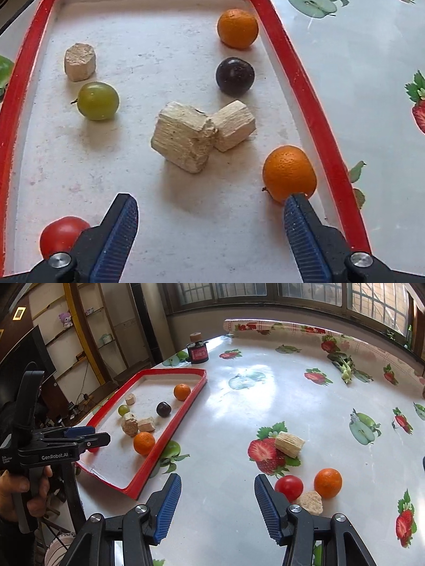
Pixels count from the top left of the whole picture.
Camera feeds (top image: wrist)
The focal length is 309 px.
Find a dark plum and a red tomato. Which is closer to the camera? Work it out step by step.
Dark plum: pixel (234, 75), depth ≈ 21.5 cm
Red tomato: pixel (61, 235), depth ≈ 12.7 cm
Compare the depths: 12.7 < 21.5
Closer: red tomato
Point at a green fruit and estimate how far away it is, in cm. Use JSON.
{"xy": [97, 100], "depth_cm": 18.7}
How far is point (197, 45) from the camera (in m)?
0.255
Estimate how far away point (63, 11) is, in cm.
26.9
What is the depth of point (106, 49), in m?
0.242
